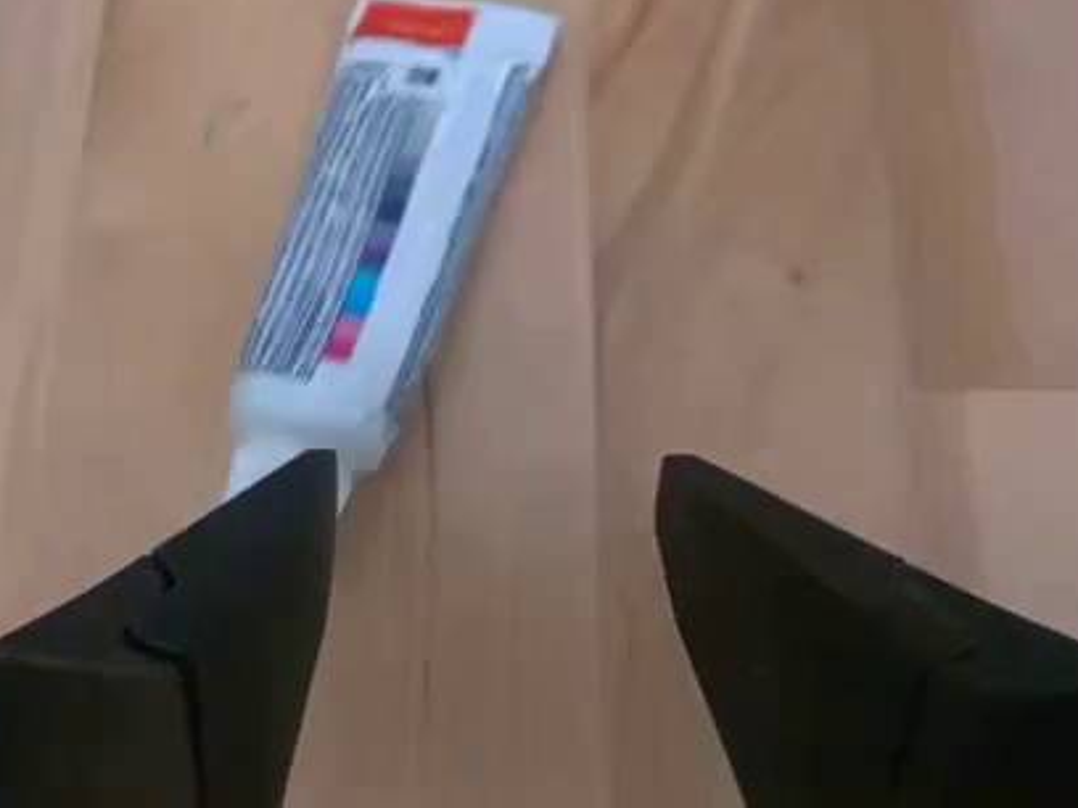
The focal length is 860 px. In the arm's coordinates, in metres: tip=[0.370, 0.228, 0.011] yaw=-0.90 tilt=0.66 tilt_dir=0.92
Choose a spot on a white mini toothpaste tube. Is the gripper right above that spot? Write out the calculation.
White mini toothpaste tube: at (387, 228)
Spot straight below the gripper: (532, 498)
Error right in the image ≈ -0.020 m
Error up in the image ≈ 0.040 m
Image right, in the arm's axes = (cos(yaw), sin(yaw)) = (cos(-0.90), sin(-0.90)) = (0.622, -0.783)
Image up, in the arm's axes = (-sin(yaw), cos(yaw)) = (0.783, 0.622)
Move = error right × image right + error up × image up = -0.020 × (0.622, -0.783) + 0.040 × (0.783, 0.622) = (0.019, 0.041) m
New position = tip + move = (0.370, 0.228) + (0.019, 0.041) = (0.389, 0.269) m
Distance to move = √(0.019² + 0.041²) = 0.045 m
Lined up (within 0.02 m)? 0.045 ≥ 0.02, so no
